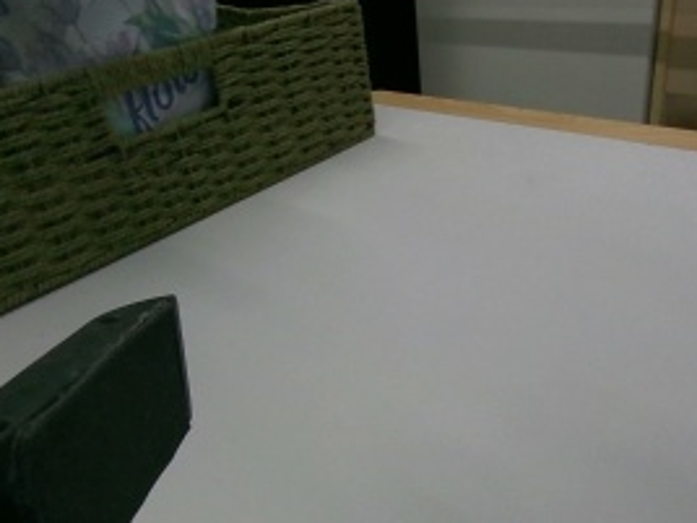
| the spot at pixel 102,378 camera depth | 0.075 m |
| the spot at pixel 573,217 camera depth | 0.345 m |
| the spot at pixel 19,61 camera depth | 0.365 m |
| the spot at pixel 149,170 camera depth | 0.402 m |
| the spot at pixel 456,196 camera depth | 0.400 m |
| the spot at pixel 362,396 camera depth | 0.247 m |
| the spot at pixel 323,35 depth (from camera) | 0.465 m |
| the spot at pixel 456,196 distance from the spot at pixel 323,35 | 0.179 m |
